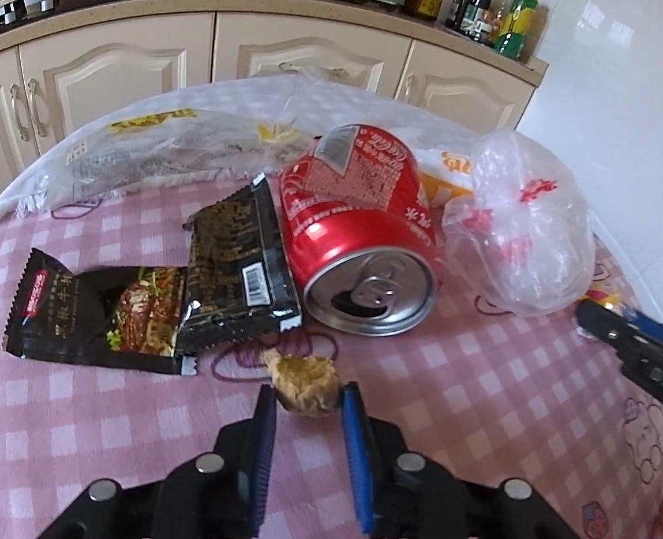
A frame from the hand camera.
**Question:** Is it the case that the spot at pixel (47, 333) lies farther from the camera than the spot at pixel (261, 160)? (yes/no)
**Answer:** No

**Question:** How much further away from here is the spot at pixel (78, 191) than the spot at pixel (324, 242)? Use inches.
**Answer:** About 2.1 inches

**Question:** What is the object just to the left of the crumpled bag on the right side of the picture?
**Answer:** A red drink can

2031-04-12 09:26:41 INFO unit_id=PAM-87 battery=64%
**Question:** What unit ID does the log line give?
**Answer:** The unit ID is PAM-87.

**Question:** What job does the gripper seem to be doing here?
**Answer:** Picking up rubbish

**Question:** Who's closer to the camera, the spot at pixel (465, 250) or the spot at pixel (48, 380)?
**Answer:** The spot at pixel (48, 380)

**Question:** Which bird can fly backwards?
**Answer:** The hummingbird

**Question:** Can you tell how far the dented red can @ (356, 243) is from the camera? Use inches.
**Answer:** About 4.8 inches

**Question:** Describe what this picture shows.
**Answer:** A gripper reaches for a small tan lump on a pink checked tablecloth, with a red can, black snack packets and plastic bags behind it and cream cupboards in the background.

